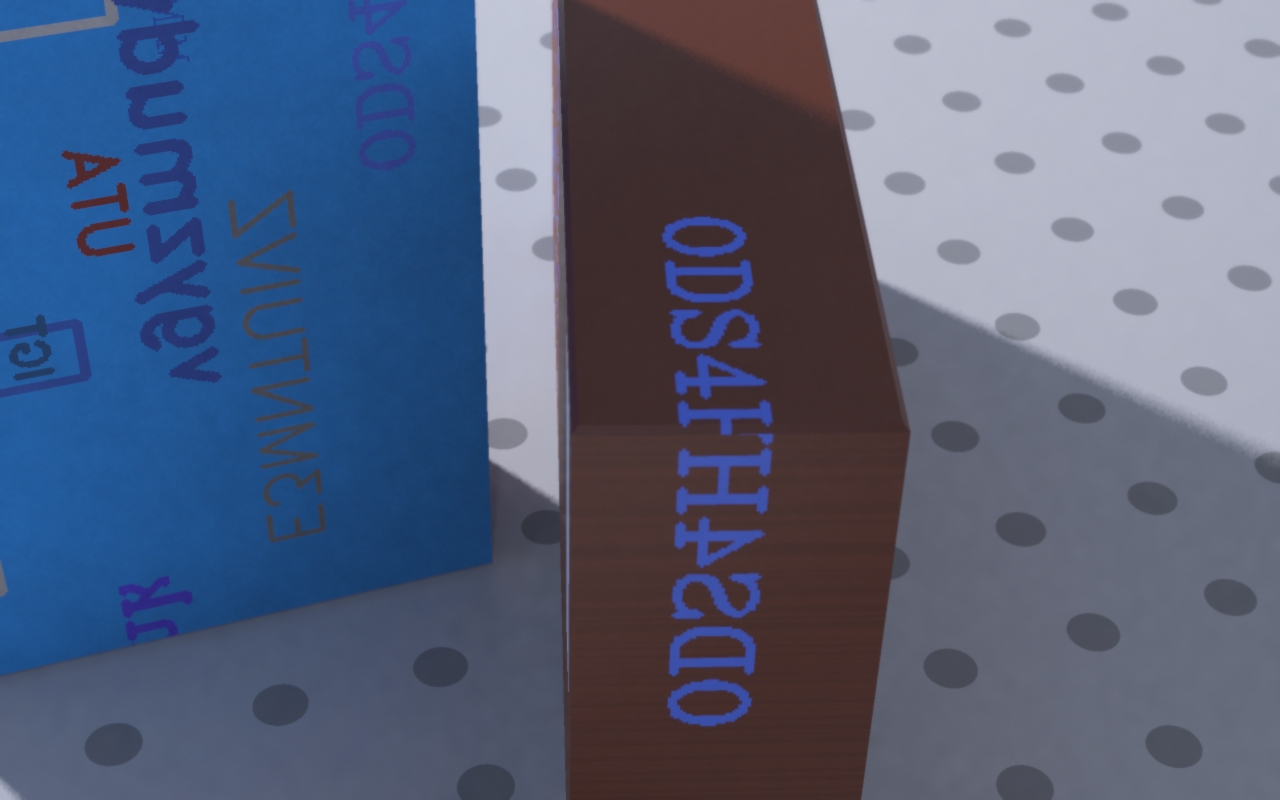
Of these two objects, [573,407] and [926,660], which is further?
[926,660]

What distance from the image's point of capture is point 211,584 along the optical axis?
0.329 m

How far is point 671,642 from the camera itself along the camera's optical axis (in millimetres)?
246

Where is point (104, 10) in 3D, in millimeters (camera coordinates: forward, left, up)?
(264, 66, 48)

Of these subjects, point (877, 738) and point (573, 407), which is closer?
point (573, 407)

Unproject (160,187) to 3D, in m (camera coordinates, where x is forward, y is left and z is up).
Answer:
(0.282, 0.063, 0.028)

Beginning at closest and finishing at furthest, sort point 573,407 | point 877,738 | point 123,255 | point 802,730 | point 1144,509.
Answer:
point 573,407, point 802,730, point 123,255, point 877,738, point 1144,509

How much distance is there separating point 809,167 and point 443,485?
9.5 cm

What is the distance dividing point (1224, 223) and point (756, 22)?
169 mm

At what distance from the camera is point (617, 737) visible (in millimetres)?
256

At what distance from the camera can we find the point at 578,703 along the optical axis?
252 millimetres

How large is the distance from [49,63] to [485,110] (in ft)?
0.631

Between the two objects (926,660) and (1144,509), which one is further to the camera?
(1144,509)

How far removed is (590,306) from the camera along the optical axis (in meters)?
0.242

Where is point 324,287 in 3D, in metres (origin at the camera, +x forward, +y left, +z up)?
(0.301, 0.044, 0.016)

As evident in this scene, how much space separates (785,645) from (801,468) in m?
0.027

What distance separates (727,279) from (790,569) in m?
0.034

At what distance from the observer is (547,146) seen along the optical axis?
44.3 centimetres

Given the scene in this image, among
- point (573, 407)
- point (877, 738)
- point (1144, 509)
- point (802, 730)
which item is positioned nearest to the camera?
point (573, 407)

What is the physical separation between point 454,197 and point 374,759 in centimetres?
8.4

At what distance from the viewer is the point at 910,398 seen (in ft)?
1.254

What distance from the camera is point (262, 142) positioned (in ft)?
0.930

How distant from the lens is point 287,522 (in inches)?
12.84
